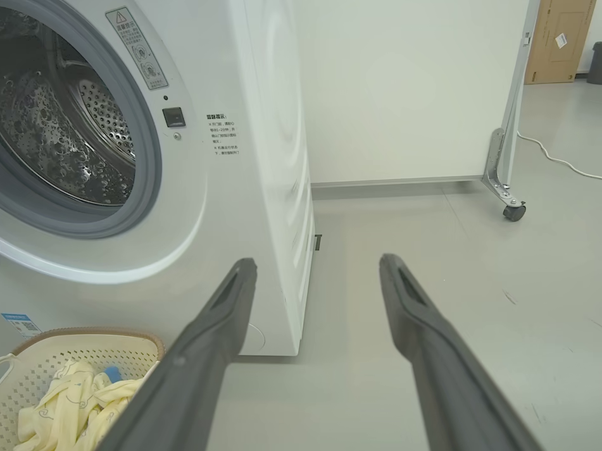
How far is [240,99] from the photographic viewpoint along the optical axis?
1.064 feet

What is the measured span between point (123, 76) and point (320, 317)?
0.546 meters

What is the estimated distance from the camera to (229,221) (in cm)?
41.0

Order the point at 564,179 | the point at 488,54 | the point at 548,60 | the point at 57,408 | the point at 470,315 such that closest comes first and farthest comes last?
1. the point at 57,408
2. the point at 470,315
3. the point at 488,54
4. the point at 564,179
5. the point at 548,60

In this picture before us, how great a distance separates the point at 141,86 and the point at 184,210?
15.7 centimetres

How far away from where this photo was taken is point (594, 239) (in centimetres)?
77.1

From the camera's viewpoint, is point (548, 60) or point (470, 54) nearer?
point (470, 54)

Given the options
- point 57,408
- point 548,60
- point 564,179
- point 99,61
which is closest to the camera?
point 99,61

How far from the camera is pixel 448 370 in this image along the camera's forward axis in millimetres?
68

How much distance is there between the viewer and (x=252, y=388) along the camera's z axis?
560 mm

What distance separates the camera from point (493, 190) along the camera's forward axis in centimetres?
93.2

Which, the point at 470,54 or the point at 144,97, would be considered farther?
the point at 470,54

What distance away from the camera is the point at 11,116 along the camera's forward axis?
1.672 ft

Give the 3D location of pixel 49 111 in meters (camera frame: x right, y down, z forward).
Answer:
(-0.480, -0.217, 0.602)

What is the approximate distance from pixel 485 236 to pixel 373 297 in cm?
39.9

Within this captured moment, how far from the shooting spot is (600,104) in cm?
178.3

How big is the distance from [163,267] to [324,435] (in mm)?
357

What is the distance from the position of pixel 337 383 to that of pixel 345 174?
67.6cm

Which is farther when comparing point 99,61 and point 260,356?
point 260,356

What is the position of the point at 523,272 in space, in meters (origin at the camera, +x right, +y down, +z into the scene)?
(0.528, 0.113, 0.705)

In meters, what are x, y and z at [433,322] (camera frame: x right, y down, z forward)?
(0.035, 0.026, 0.081)

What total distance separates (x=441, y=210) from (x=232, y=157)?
81.6 cm

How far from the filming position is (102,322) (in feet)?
1.866
